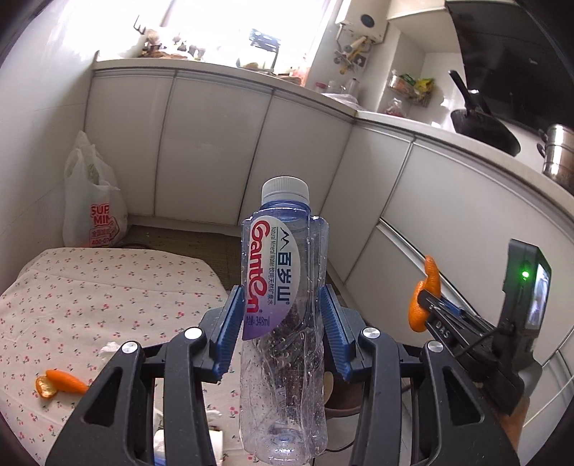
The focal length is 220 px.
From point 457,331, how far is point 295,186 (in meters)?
0.154

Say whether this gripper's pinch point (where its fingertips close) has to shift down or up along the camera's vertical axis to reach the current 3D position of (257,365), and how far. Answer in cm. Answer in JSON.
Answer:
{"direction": "down", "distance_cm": 2.9}

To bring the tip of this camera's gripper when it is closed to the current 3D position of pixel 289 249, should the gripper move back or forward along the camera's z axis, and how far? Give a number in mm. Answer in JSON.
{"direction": "back", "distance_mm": 22}

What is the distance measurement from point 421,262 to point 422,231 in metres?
0.088

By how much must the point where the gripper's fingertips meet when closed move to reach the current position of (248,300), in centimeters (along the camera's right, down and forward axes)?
(-1.7, -0.4, -2.5)

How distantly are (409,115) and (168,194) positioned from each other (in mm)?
1480

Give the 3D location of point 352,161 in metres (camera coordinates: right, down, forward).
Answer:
(0.305, -0.334, 0.893)

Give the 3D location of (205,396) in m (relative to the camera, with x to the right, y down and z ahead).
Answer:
(-0.111, 0.229, 0.241)

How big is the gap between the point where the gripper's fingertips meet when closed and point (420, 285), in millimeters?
190

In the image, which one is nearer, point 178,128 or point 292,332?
point 292,332

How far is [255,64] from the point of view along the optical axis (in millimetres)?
947

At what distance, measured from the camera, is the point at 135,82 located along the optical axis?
546mm

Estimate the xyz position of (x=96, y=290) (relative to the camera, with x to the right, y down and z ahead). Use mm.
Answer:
(-363, 103, 306)

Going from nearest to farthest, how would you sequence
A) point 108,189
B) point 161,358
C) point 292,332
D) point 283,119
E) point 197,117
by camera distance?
point 161,358
point 292,332
point 108,189
point 197,117
point 283,119

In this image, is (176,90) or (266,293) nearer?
(266,293)

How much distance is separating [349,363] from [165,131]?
923 millimetres

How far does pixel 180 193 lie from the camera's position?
2.844 feet

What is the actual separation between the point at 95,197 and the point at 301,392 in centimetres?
86.9

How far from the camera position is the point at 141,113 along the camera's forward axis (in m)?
0.628

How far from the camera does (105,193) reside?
1.975ft

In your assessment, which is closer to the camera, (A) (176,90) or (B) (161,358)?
(B) (161,358)

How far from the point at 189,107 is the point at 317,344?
0.885 metres

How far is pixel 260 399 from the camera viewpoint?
9.1cm

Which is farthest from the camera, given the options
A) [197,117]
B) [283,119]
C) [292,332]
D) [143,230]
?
[143,230]

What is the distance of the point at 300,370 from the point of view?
0.095 m

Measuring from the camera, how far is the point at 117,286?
340 millimetres

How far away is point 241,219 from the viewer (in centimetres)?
102.4
